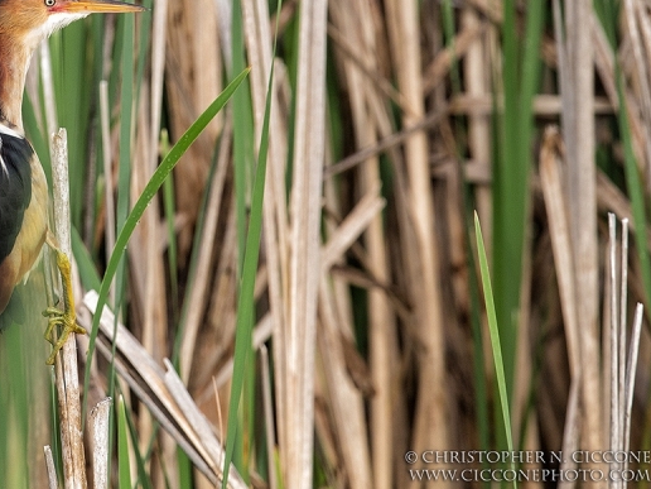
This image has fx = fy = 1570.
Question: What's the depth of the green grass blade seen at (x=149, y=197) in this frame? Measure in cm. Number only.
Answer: 79.3

